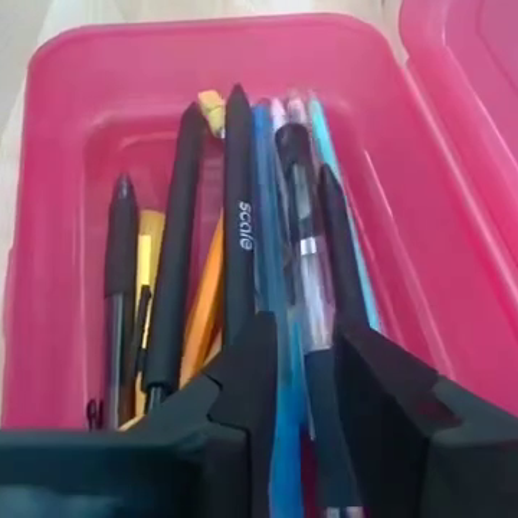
Along the line the hand is pointing, how far ahead of the fingertips does the box seen at [65, 171] lie (centimeters)? Just the number. 8.1
need the TCP aimed at the blue pen seen at [269, 216], camera frame up or down? up
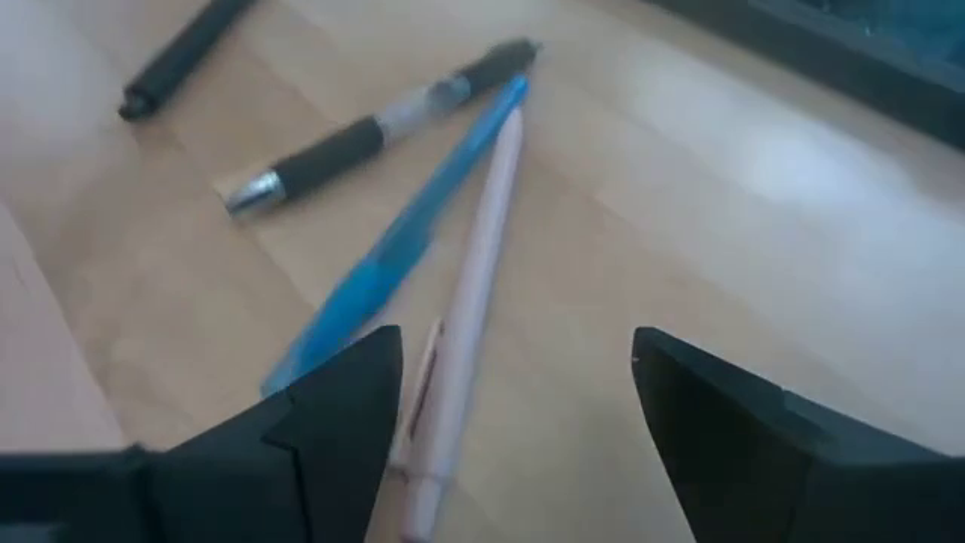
Along the line the hand is pointing, how far ahead of the fingertips does the pale pink pen seen at [459, 320] lie (centimeters)? Just the number. 2.2
need the TCP aimed at the blue pen seen at [395, 246], camera frame up or down? up
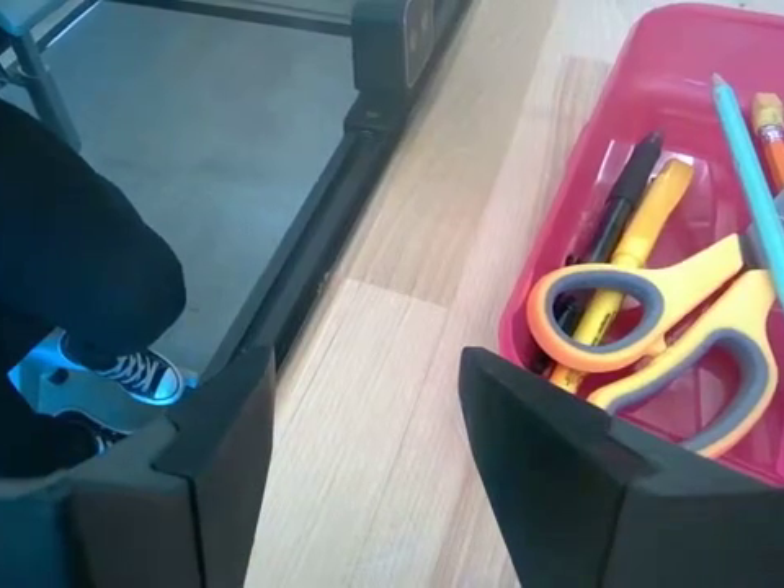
Along the line the hand is pointing, how far ahead of the fingertips does the black pen seen at [619, 180] lie (centimeters)? Just the number. 13.2
need the TCP aimed at the teal pencil seen at [768, 213], camera frame up or down? up
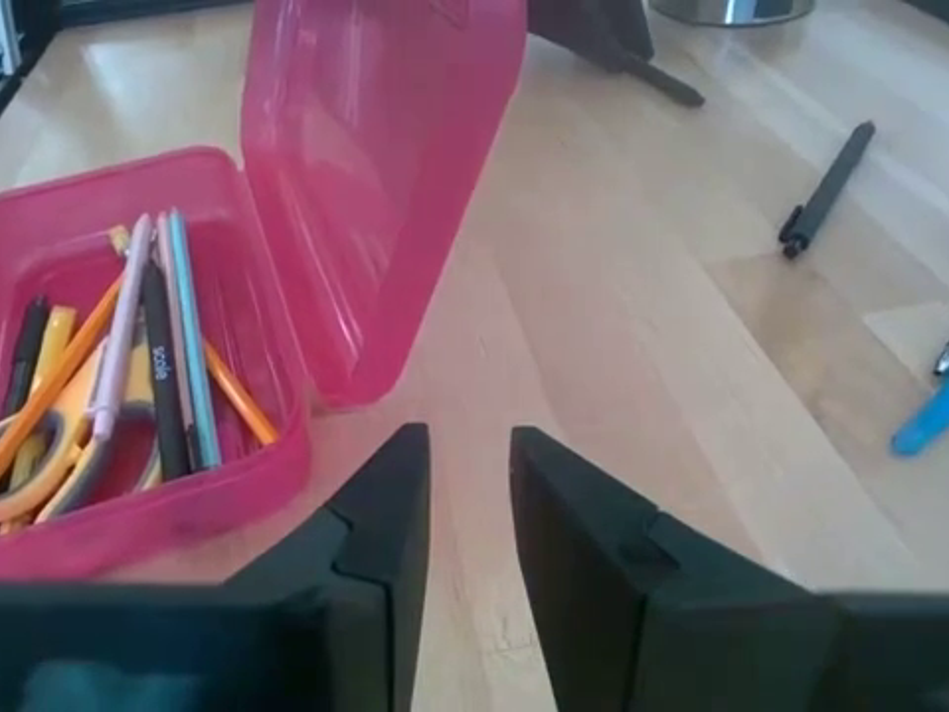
Along the line the hand is pointing, how far ahead of the fingertips does the grey pen seen at [133, 297] lie (centimeters)? Just the number. 17.6
